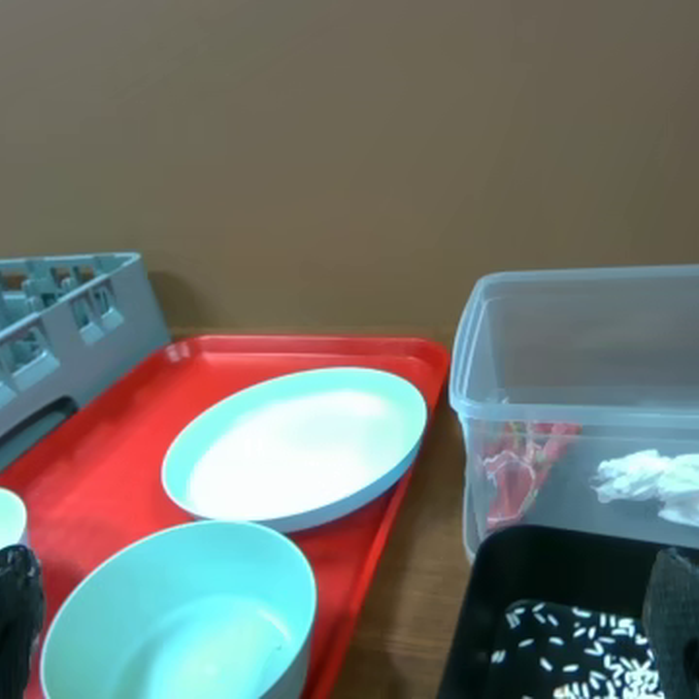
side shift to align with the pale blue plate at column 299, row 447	left 1.3 in
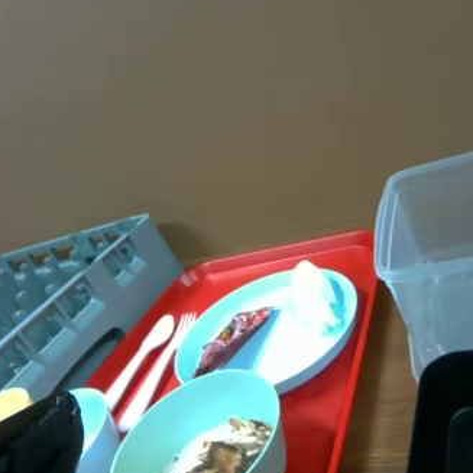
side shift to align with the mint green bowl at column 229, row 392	left 2.4 in
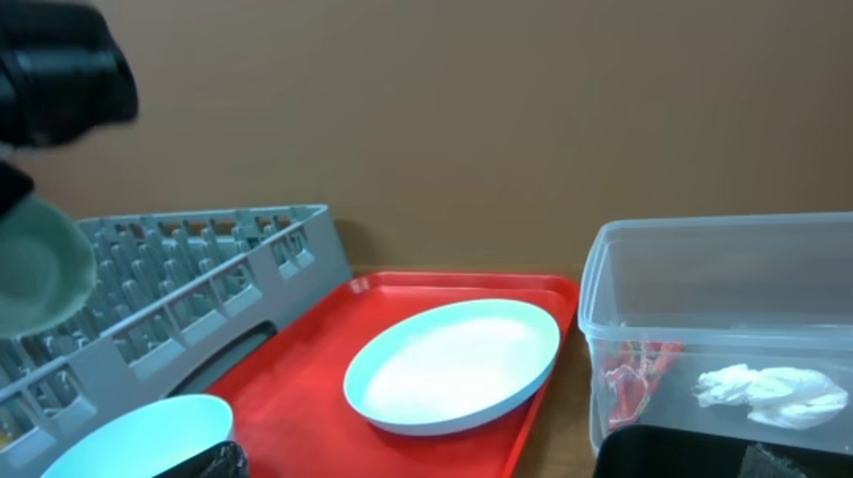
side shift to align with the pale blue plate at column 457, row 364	left 1.3 in
